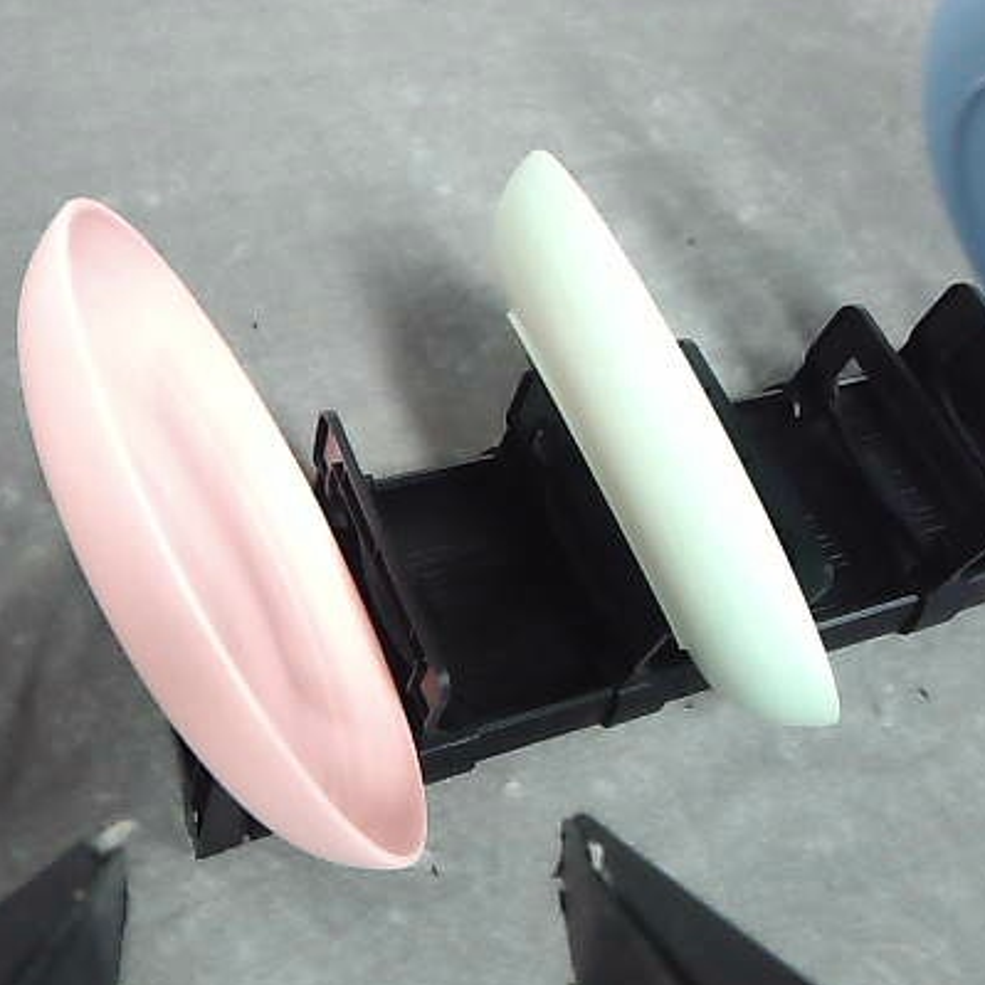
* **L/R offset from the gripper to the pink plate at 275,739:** Left by 1.6 cm
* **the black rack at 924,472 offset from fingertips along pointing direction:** 31.6 cm
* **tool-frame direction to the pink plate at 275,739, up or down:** Down
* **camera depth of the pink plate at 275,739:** 23.0 cm
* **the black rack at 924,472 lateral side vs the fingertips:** Right
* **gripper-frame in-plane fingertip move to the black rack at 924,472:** Right by 22.0 cm and down by 4.0 cm
